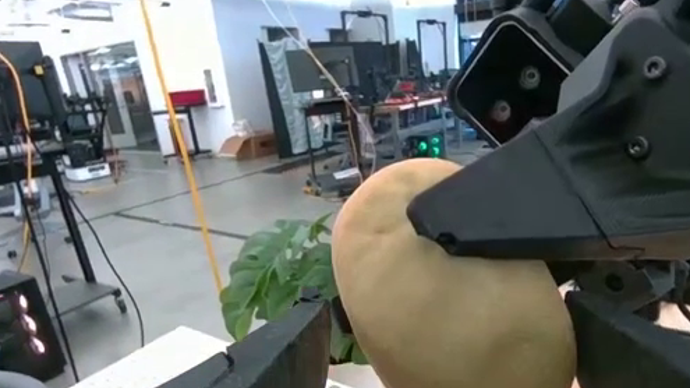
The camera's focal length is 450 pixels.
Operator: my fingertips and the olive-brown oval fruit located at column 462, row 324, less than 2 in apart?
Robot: yes
